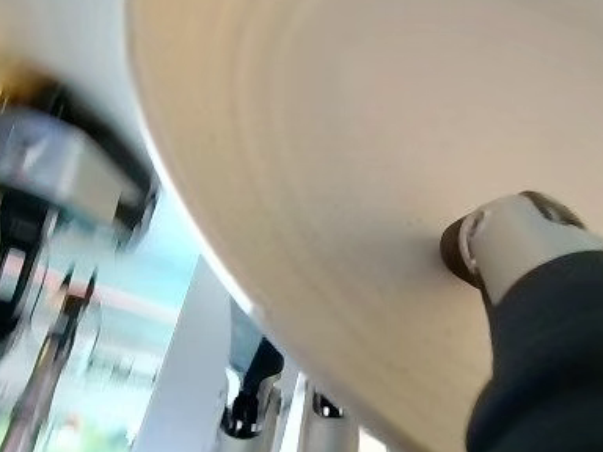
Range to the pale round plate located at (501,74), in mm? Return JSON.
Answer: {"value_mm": 148}
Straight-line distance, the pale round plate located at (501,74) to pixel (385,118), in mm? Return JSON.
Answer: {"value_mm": 44}
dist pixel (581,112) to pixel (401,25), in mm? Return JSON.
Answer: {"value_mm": 62}
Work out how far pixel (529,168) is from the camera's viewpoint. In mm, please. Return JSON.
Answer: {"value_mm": 137}
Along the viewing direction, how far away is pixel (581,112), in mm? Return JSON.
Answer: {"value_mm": 145}
